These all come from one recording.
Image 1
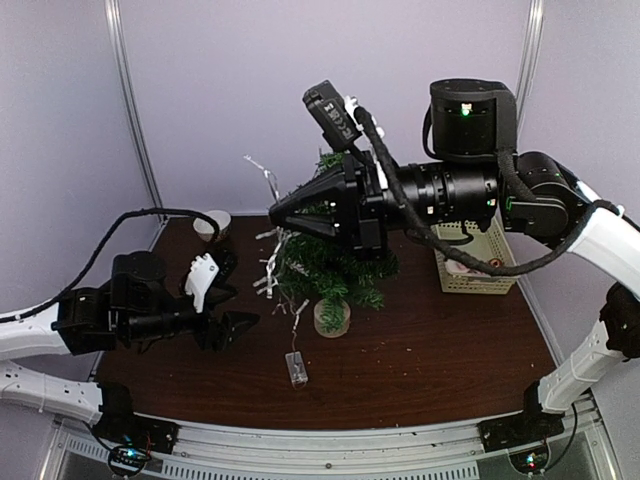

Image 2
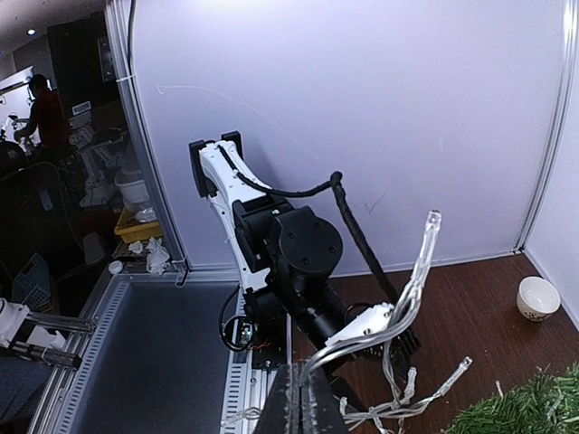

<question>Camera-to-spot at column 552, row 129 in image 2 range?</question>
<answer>around 58.6 centimeters</answer>
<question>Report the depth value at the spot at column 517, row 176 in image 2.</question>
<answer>around 67.1 centimeters</answer>
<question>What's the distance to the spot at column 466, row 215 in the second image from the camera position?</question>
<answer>around 73.5 centimeters</answer>
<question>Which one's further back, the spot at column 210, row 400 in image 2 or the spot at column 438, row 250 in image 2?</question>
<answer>the spot at column 438, row 250 in image 2</answer>
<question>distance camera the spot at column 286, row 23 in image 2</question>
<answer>around 48.7 centimeters</answer>
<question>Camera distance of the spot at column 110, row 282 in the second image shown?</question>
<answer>around 77.6 centimeters</answer>
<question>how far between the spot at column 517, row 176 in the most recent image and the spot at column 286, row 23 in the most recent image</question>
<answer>around 69.0 centimeters</answer>
